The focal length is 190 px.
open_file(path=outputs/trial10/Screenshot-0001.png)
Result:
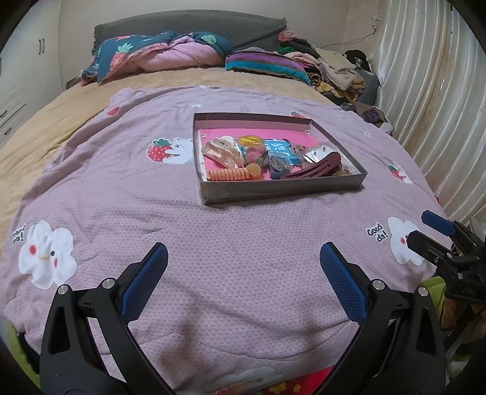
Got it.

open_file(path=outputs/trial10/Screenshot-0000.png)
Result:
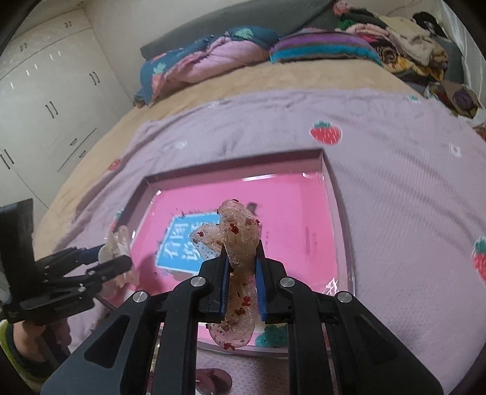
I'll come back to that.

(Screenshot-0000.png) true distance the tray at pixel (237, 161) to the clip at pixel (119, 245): 7.7 inches
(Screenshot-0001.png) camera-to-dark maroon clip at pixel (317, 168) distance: 11.0 inches
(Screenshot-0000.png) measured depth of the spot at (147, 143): 20.1 inches
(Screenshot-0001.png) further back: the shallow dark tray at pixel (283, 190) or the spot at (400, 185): the spot at (400, 185)
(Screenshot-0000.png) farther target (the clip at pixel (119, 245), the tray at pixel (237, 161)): the tray
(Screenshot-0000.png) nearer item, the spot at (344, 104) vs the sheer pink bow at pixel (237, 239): the sheer pink bow at pixel (237, 239)
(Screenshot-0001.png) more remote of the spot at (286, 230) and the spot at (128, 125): the spot at (128, 125)
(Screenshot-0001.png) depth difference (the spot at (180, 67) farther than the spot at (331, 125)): 19.6 inches
